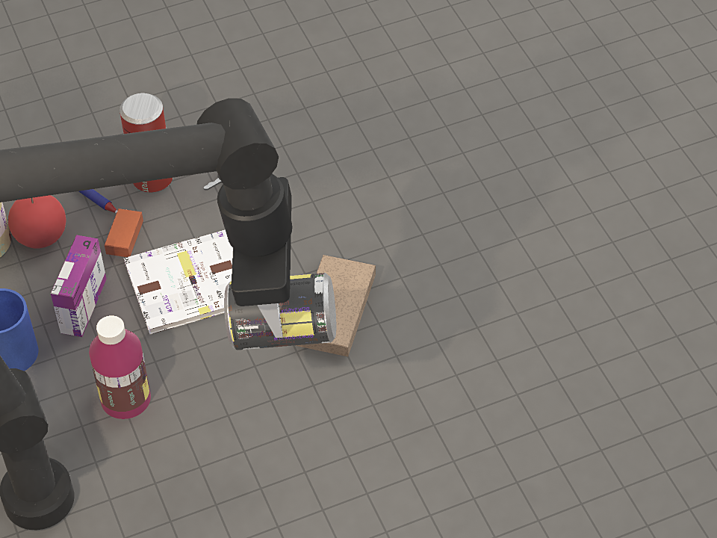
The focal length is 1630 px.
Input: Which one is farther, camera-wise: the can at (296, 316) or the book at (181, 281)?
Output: the book
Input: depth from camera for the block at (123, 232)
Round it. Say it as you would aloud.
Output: two hundred two centimetres
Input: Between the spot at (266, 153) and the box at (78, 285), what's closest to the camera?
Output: the spot at (266, 153)
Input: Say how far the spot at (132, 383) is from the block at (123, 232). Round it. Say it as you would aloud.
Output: twenty-seven centimetres
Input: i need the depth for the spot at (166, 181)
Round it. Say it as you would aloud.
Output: two hundred eight centimetres
